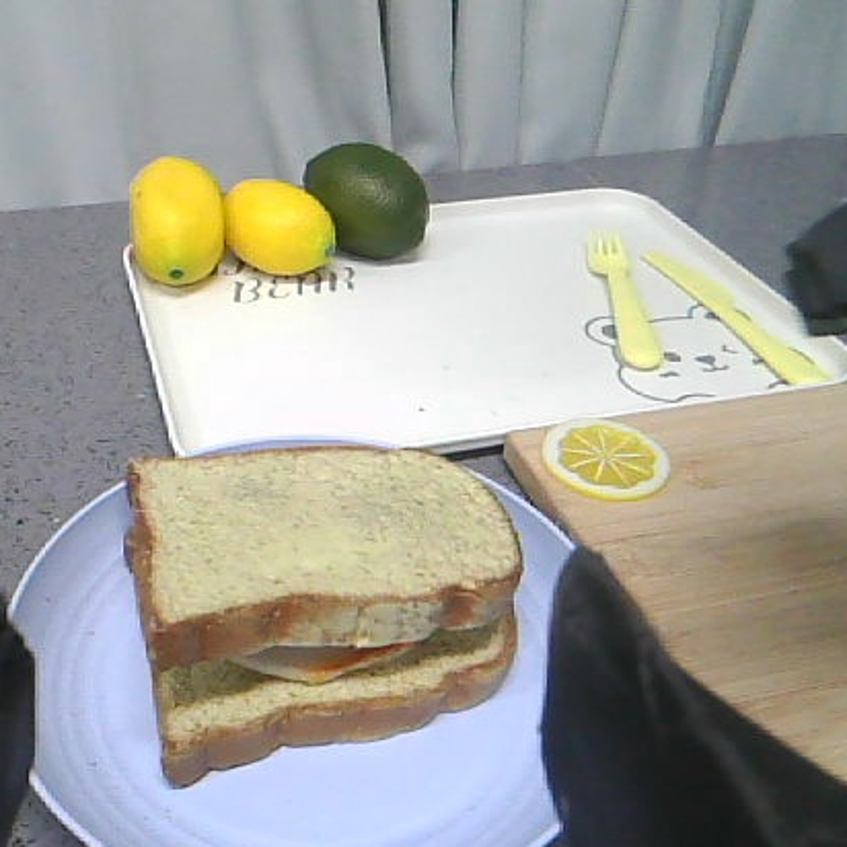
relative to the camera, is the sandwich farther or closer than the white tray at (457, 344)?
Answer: closer
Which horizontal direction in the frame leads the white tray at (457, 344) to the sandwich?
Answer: left
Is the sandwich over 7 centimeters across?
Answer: yes
